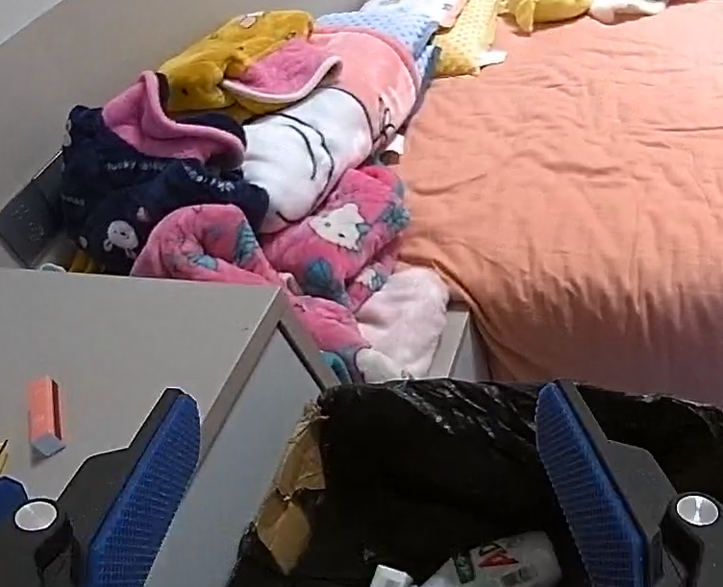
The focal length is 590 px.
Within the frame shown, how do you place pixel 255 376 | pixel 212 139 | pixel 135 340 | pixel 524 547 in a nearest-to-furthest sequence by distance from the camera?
pixel 255 376
pixel 135 340
pixel 524 547
pixel 212 139

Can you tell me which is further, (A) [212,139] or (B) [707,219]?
(B) [707,219]

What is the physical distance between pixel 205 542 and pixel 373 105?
721mm

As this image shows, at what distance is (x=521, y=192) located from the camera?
833mm

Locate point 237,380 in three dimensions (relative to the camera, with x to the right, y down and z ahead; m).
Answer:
(-0.081, 0.058, 0.381)

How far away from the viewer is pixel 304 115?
0.811 metres

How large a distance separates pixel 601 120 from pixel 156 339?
31.00 inches

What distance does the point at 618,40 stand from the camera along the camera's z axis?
1039 millimetres

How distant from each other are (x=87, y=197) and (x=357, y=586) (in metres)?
0.540

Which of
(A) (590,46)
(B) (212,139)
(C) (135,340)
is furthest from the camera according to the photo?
(A) (590,46)

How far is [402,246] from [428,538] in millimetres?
430

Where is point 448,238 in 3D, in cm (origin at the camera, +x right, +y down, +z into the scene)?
(12.0, -7.5, 81.0)

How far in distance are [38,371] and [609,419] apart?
45.0 centimetres

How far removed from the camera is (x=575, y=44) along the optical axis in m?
1.083

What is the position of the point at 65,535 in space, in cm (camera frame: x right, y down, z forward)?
(-4.3, 3.6, 7.4)

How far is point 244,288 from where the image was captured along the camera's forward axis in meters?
0.430

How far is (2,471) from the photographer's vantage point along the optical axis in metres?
0.376

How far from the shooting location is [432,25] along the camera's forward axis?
117.5 centimetres

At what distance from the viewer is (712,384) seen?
0.665 m

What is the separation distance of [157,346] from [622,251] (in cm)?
57.0

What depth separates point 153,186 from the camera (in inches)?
24.71

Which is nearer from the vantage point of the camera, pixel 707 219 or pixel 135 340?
pixel 135 340

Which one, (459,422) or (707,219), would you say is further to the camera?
(707,219)
